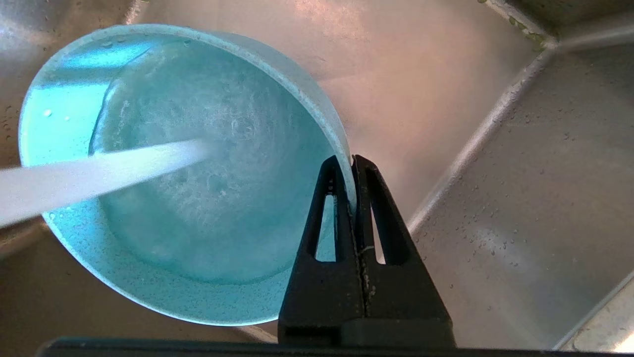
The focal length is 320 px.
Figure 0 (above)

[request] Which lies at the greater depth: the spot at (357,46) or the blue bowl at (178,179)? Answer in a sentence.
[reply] Between the spot at (357,46) and the blue bowl at (178,179), the greater distance from the camera belongs to the spot at (357,46).
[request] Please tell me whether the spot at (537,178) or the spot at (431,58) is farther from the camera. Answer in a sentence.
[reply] Depth comparison of the spot at (537,178) and the spot at (431,58): the farther is the spot at (431,58).
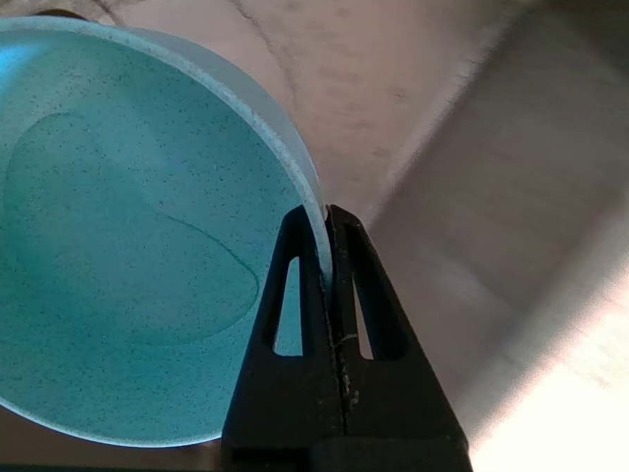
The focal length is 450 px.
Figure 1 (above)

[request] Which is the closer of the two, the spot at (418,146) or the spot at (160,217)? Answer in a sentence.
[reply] From the camera's viewpoint, the closer of the spot at (418,146) and the spot at (160,217) is the spot at (160,217).
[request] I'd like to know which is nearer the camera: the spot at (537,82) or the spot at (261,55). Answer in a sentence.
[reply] Out of the spot at (537,82) and the spot at (261,55), closest to the camera is the spot at (537,82).
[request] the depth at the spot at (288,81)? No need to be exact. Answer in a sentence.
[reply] From where the picture was taken, the spot at (288,81) is about 36 centimeters away.
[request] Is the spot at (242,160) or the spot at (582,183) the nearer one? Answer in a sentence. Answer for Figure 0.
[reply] From the camera's viewpoint, the closer of the spot at (242,160) and the spot at (582,183) is the spot at (242,160).
